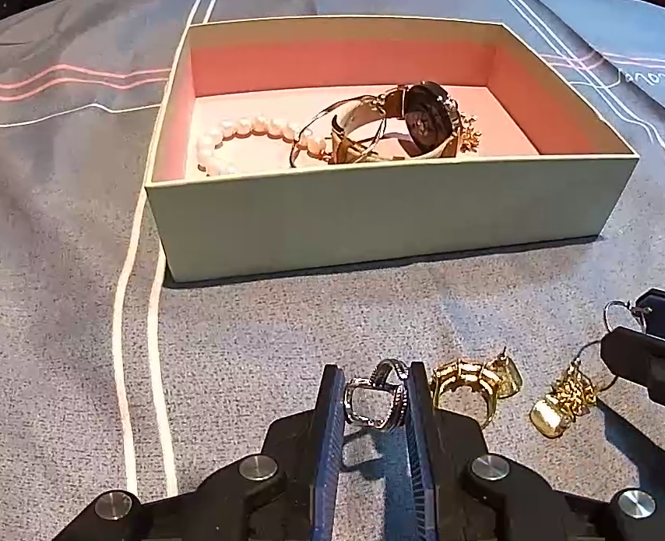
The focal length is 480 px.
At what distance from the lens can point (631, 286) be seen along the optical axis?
0.604ft

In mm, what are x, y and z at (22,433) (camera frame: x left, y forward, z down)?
(109, 134, 57)

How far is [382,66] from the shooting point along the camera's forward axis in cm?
28.0

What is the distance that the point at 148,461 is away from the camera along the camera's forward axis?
134mm

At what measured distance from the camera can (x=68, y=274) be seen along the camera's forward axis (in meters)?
0.177

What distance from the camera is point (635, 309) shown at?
6.06 inches

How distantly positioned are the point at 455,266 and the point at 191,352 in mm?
109

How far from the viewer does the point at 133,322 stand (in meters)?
0.166

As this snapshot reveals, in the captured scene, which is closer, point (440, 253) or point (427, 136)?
point (440, 253)

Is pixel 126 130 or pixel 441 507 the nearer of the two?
pixel 441 507

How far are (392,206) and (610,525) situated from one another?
0.130m

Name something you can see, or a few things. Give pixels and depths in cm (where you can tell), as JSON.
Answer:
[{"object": "watch", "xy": [429, 116], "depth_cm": 22.3}, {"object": "pearl bracelet", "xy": [242, 129]}, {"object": "open box", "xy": [378, 213], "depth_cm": 17.3}, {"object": "gold ring", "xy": [476, 381]}, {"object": "silver ring", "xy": [374, 404]}]

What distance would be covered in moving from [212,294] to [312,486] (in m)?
0.111

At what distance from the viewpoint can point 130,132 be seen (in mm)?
246

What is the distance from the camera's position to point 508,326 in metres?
0.172

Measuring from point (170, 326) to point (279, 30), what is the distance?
182 millimetres

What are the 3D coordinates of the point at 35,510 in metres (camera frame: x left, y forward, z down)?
(0.097, 0.118, 0.077)

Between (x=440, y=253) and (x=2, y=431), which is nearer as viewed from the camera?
(x=2, y=431)
